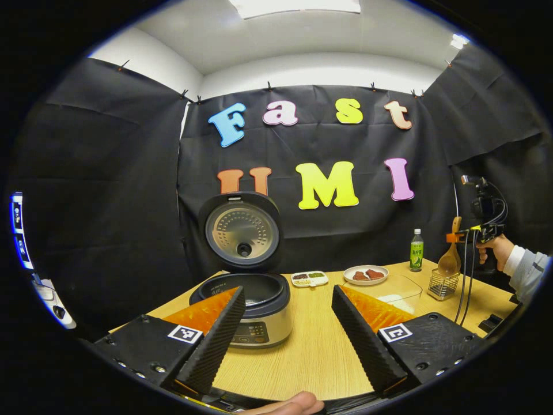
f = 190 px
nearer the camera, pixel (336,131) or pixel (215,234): Pixel (215,234)
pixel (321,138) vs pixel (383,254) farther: Pixel (321,138)
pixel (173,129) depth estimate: 42 inches
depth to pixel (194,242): 43 inches
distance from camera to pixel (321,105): 44 inches
